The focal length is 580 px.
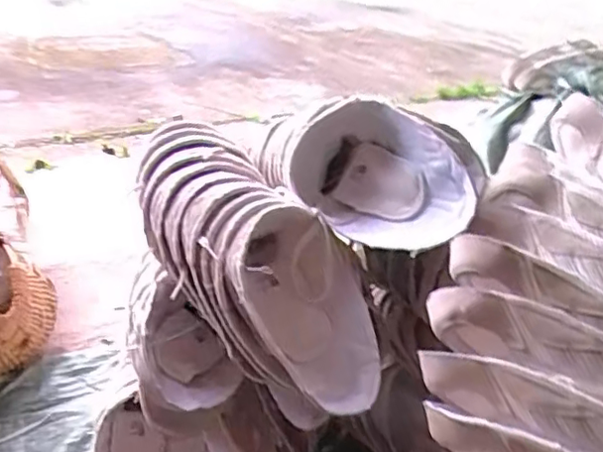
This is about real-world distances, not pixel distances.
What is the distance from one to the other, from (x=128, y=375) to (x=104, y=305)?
26.7cm

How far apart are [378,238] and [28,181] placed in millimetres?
1719

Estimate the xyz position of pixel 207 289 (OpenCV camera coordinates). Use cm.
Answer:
(-9.8, 6.7, 60.8)

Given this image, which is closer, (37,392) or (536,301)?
(536,301)

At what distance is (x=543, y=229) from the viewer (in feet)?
1.805

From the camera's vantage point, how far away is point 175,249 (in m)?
0.655

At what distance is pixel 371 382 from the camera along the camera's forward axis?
2.009 feet

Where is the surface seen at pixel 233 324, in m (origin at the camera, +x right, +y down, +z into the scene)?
(-0.071, 0.103, 0.610)

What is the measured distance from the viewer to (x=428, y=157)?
24.54 inches

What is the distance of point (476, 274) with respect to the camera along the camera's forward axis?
0.533 metres

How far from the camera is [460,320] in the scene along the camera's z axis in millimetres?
509

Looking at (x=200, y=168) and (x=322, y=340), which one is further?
(x=200, y=168)

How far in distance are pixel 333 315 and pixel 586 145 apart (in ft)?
1.055

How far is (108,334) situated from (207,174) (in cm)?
65.2

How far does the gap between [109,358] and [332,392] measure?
2.070 ft

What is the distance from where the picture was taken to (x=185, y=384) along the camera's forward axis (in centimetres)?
69.3

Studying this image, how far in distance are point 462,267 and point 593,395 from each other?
14.9cm

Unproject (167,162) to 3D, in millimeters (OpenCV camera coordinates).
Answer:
(-169, -80, 733)

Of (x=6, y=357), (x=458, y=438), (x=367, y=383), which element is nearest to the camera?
(x=458, y=438)

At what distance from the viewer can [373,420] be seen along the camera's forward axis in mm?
888

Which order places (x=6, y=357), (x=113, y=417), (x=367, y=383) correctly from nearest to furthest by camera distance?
(x=367, y=383) < (x=113, y=417) < (x=6, y=357)

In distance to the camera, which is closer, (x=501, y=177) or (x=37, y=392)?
(x=501, y=177)

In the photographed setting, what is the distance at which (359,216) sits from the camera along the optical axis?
0.687m
